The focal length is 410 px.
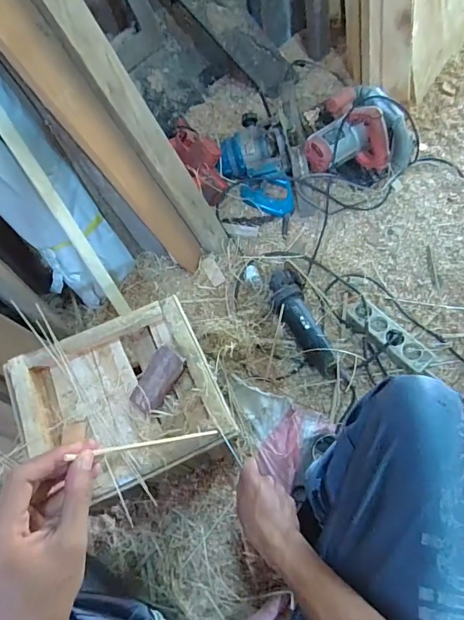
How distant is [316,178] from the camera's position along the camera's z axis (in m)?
1.067

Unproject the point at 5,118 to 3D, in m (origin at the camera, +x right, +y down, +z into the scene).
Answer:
(-0.398, -0.336, 0.723)

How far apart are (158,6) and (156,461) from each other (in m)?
1.257

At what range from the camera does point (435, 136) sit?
121.5 centimetres

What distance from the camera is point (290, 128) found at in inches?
42.77

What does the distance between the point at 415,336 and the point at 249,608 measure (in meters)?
0.638

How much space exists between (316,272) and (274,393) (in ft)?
1.082

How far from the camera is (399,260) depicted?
40.84 inches

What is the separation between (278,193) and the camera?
1111 mm

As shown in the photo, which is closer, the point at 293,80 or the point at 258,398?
the point at 258,398

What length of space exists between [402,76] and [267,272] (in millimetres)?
638

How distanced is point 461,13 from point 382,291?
0.978 meters

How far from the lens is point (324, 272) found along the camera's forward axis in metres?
1.026

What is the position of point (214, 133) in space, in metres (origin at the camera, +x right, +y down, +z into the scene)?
(-0.052, -0.520, 1.212)

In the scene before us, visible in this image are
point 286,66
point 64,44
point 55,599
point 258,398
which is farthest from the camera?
point 286,66

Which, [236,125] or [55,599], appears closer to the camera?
[55,599]

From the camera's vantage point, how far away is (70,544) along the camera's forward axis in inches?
10.70

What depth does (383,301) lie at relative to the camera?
981 mm

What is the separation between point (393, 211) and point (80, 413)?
0.909m

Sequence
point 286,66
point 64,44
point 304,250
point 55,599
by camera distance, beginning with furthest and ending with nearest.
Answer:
point 286,66 > point 304,250 > point 64,44 > point 55,599

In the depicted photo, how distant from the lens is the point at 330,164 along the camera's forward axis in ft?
3.387

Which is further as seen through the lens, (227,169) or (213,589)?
(227,169)

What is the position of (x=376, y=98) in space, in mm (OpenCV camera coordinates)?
(350, -512, 996)
